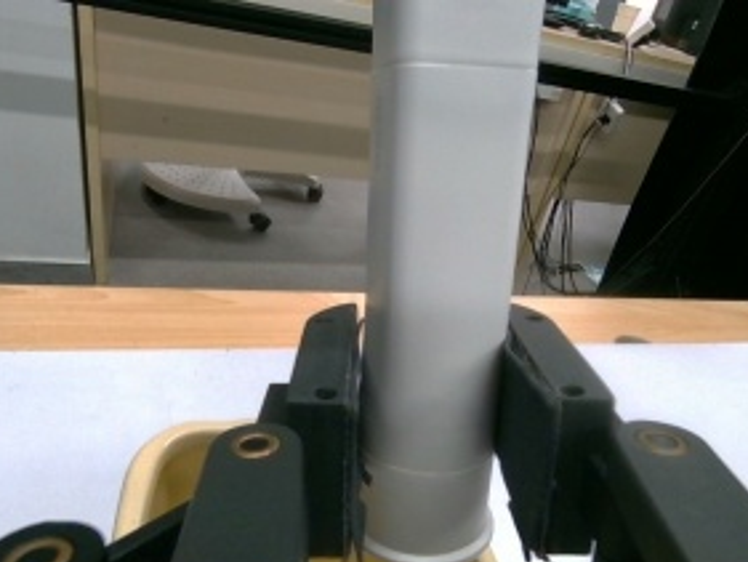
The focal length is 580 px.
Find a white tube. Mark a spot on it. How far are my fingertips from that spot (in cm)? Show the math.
Where the fingertips would meet: pixel (414, 358), depth: about 11.4 cm
White tube: pixel (453, 46), depth: about 7.7 cm
Forward = object depth - fingertip depth = 7.7 - 11.4 = -3.7 cm
Right of the fingertips: about 0.2 cm
Down from the fingertips: about -4.4 cm
Distance = sqrt(forward^2 + right^2 + down^2) = sqrt((-3.7)^2 + 0.2^2 + (-4.4)^2) = 5.8 cm
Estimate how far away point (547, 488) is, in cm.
7.7
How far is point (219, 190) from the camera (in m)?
1.71
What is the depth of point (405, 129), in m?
0.08
